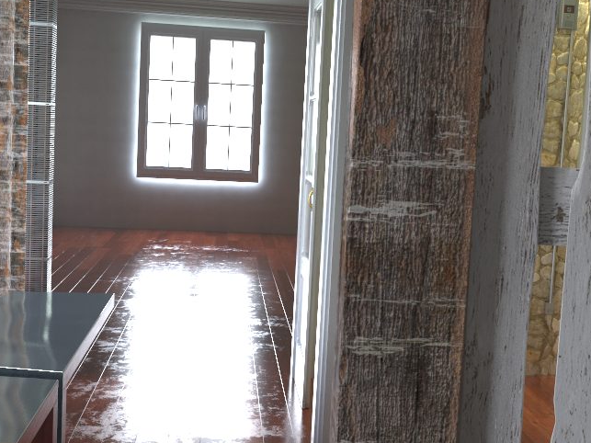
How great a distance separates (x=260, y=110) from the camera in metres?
10.7

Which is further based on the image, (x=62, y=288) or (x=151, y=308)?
(x=62, y=288)

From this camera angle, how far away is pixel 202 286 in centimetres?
723

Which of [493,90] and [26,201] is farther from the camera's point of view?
[26,201]

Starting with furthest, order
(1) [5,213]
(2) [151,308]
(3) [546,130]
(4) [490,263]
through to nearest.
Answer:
(2) [151,308], (3) [546,130], (1) [5,213], (4) [490,263]

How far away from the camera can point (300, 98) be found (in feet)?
35.5

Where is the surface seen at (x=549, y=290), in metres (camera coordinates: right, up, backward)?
(1.55, -0.42, -4.90)

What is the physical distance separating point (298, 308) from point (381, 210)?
350 cm

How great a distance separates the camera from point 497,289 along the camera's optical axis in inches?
47.4

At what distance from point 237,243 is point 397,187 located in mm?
8870

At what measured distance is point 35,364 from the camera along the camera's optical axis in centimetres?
257

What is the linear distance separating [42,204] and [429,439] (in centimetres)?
340

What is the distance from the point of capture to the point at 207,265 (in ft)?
27.3

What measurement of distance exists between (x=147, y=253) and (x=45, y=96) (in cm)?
484

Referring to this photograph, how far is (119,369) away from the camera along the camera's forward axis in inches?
186

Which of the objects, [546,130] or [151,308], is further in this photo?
[151,308]

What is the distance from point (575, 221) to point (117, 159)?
9.94 meters

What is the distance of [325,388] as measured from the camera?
3521mm

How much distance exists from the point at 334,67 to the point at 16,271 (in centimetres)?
205

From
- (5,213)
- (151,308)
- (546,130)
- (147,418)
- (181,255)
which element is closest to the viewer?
(147,418)

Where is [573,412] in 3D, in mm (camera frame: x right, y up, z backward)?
(428, -294, -1241)

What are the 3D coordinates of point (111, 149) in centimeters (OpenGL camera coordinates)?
(-239, 94, -1070)

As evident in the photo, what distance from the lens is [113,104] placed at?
10629mm
